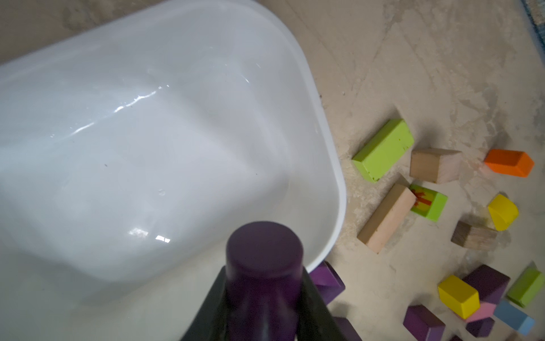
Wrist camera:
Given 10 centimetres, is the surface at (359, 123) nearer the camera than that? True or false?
False

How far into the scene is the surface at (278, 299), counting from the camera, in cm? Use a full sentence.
From the lens, the surface at (278, 299) is about 6.6 centimetres away.

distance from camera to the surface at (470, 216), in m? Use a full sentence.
The surface at (470, 216) lies at roughly 0.265 metres from the camera.

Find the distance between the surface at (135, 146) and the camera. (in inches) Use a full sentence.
From where the picture was taken, the surface at (135, 146) is about 5.7 inches away.

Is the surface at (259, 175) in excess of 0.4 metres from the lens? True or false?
False

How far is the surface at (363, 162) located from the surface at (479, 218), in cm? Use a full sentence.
The Euclidean distance from the surface at (363, 162) to the surface at (479, 218) measures 23.9 centimetres.

